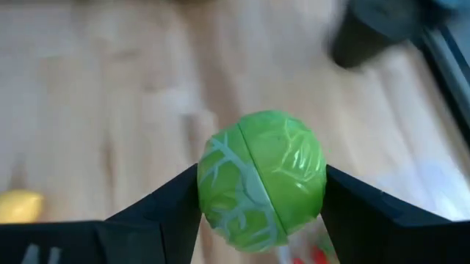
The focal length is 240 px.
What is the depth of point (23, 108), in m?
0.301
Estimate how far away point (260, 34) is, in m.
0.380
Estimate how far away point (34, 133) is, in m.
0.293
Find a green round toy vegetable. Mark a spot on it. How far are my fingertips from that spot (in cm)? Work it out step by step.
Where the fingertips would meet: at (262, 173), depth ≈ 10.9 cm
Green round toy vegetable: at (262, 180), depth ≈ 7.8 cm
Ahead = object depth - fingertip depth = 7.8 - 10.9 = -3.1 cm
Right of the fingertips ≈ -0.3 cm
Down from the fingertips ≈ -0.3 cm
Total distance = √(ahead² + right² + down²) = √((-3.1)² + (-0.3)² + (-0.3)²) = 3.1 cm
